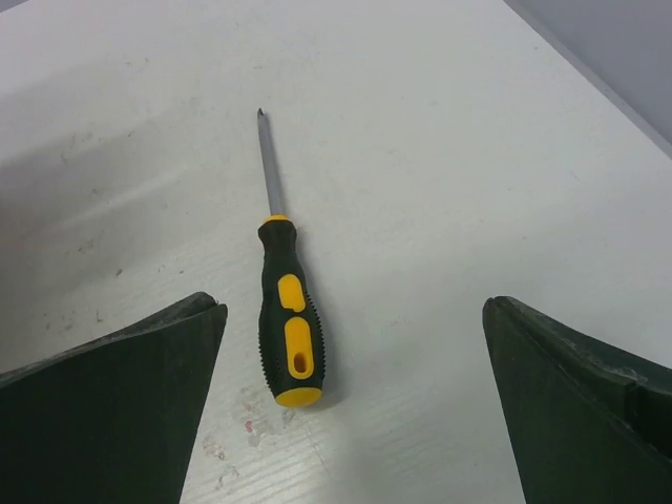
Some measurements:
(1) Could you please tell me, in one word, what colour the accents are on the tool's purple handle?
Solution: Yellow (the handle is actually dark green or black, not purple).
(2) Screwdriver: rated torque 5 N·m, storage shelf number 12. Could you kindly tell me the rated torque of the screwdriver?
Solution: The screwdriver's rated torque is 5 N·m.
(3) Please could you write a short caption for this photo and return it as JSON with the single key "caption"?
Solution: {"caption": "A screwdriver resting on a light surface between two dark gripper fingers"}
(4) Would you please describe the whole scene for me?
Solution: A screwdriver lies on a pale, slightly marked surface, with its tip pointing towards the top of the photo. Two dark gripper fingers reach in from the lower left and lower right corners, one on either side of it.
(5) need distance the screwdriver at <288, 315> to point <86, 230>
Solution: 6.8 inches
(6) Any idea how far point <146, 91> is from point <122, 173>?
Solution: 3.1 inches
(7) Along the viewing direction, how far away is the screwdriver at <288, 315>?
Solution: 8.2 inches
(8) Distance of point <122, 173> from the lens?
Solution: 12.5 inches
